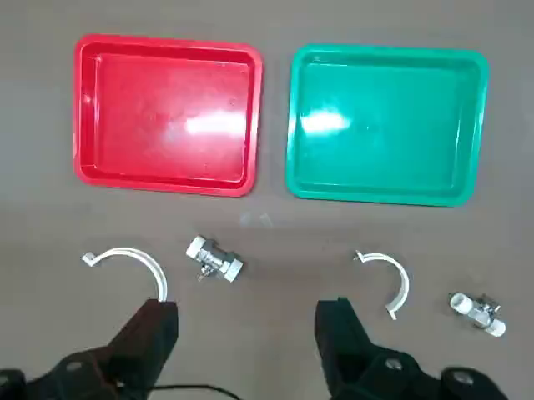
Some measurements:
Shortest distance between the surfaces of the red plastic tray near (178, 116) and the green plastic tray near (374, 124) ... 5.0 centimeters
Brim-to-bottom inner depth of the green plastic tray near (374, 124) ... 2.6 centimeters
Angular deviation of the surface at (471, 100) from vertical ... 29°
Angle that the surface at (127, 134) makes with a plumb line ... 90°
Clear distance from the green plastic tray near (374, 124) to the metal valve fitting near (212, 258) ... 15.6 centimeters
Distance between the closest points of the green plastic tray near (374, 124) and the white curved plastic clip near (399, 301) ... 9.6 centimeters
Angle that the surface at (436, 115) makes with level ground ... 1°
